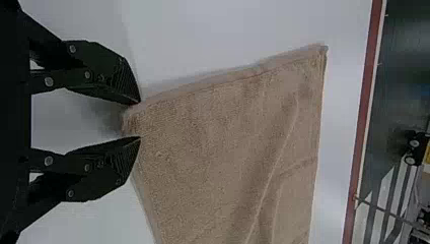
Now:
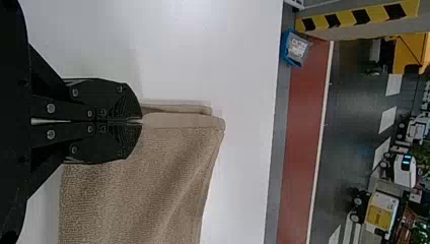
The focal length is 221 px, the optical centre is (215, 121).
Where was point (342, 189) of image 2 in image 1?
[396, 131]
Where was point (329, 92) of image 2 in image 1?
[384, 25]
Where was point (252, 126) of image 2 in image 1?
[352, 43]
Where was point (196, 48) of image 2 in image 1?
out of view
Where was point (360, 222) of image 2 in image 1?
[416, 164]
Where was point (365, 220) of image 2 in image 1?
[423, 161]
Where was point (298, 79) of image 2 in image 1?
hidden
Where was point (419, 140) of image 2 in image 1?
out of view
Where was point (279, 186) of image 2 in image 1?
hidden
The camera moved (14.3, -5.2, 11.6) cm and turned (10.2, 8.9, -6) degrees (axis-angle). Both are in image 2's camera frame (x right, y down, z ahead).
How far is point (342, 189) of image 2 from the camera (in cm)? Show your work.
Match in image 1: (396, 131)
Lens distortion: small
Without the rotation = (396, 131) rotated by (-10.2, -8.9, 6) degrees = (345, 184)
Disparity in y = 184 - 189 = -5 px, too small to triangulate
Estimated depth ≈ 391.9 cm
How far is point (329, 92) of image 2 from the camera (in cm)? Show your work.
Match in image 1: (384, 25)
Lens distortion: small
Without the rotation = (384, 25) rotated by (-10.2, -8.9, 6) degrees = (334, 89)
Disparity in x = 334 - 329 = 5 px, too small to triangulate
Estimated depth ≈ 277.9 cm
